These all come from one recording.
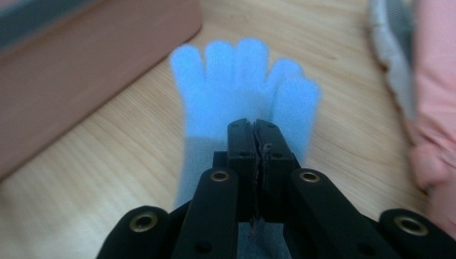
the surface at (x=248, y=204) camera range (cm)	7.8
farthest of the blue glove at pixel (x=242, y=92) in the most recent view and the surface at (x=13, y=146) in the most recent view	surface at (x=13, y=146) in the most recent view
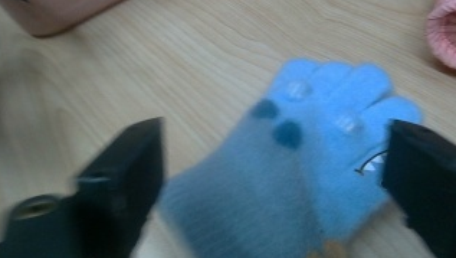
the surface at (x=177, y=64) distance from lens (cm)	21.4
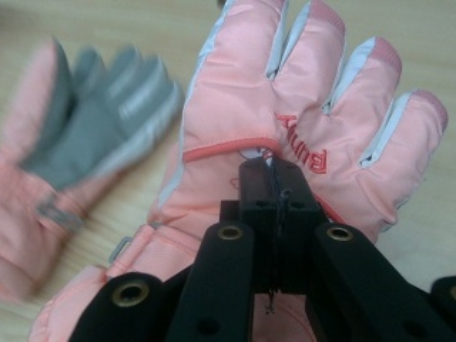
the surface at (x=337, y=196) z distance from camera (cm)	11.9
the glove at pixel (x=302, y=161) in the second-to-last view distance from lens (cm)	14.0
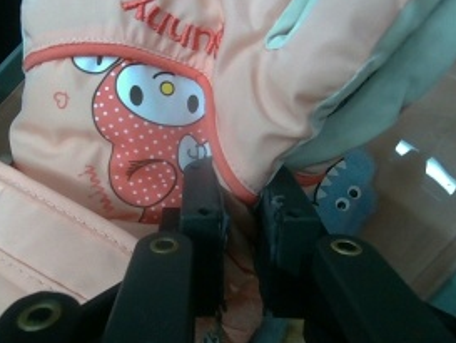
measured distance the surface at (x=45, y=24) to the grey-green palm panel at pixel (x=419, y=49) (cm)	8.5
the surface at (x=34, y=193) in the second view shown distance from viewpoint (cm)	17.3
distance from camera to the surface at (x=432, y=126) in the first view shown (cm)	12.4
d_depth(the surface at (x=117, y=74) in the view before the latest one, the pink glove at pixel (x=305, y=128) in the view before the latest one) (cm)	14.2
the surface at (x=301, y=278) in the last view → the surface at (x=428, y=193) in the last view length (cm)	11.2
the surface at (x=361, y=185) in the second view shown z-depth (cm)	13.3
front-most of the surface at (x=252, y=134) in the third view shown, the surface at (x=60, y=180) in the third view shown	surface at (x=252, y=134) in the third view shown
